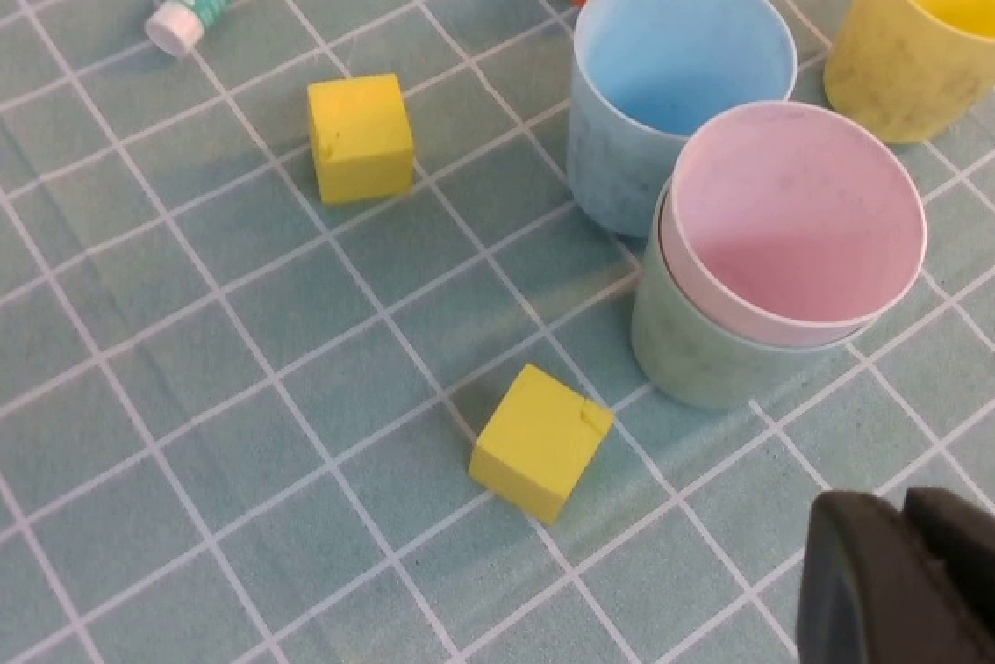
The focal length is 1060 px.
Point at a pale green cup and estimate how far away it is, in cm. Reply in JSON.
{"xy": [713, 360], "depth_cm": 34.2}
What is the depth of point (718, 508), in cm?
38.2
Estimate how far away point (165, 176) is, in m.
0.424
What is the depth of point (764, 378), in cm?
34.7
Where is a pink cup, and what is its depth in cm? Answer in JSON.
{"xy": [795, 227], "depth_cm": 36.9}
